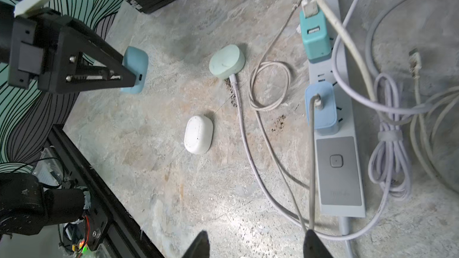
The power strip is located 14.4 cm from the end effector's fingertips.
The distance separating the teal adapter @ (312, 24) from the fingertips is 19.8 cm.
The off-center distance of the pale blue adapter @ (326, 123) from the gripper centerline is 6.7 cm to the right.
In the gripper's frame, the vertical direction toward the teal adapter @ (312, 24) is up.
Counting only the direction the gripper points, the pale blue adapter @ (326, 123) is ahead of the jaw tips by 10.4 cm.
